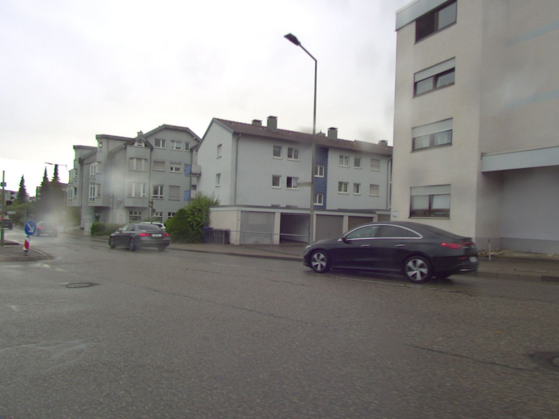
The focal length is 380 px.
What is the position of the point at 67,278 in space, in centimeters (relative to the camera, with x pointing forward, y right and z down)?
(995, -559, 176)

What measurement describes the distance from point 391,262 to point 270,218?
15.3 metres

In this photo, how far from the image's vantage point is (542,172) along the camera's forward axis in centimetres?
1582

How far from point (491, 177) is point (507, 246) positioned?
1039 cm

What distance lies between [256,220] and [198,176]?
17.8 m

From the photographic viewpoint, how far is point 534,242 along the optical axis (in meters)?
15.9

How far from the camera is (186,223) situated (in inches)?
1072

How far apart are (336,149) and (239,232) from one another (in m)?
18.9

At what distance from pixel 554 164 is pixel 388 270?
928 centimetres

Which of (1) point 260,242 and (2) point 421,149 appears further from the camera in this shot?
(1) point 260,242

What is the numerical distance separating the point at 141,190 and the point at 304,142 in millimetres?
20956

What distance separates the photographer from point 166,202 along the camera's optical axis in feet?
154

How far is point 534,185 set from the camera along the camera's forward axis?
53.1ft

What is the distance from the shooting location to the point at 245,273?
10761mm

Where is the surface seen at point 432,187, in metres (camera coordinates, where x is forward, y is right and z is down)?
(18.54, 7.39, -1.03)

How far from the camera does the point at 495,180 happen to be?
1699 centimetres

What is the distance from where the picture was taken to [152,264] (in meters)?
13.2

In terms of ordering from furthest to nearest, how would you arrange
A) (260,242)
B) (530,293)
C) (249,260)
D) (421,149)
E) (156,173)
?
1. (156,173)
2. (260,242)
3. (421,149)
4. (249,260)
5. (530,293)

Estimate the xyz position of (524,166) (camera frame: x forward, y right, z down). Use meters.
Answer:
(14.97, 9.54, -1.62)

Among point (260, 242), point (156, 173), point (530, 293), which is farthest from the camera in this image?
point (156, 173)

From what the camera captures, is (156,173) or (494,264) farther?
(156,173)

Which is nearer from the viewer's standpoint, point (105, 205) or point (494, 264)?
point (494, 264)

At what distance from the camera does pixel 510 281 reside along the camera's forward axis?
25.5 feet
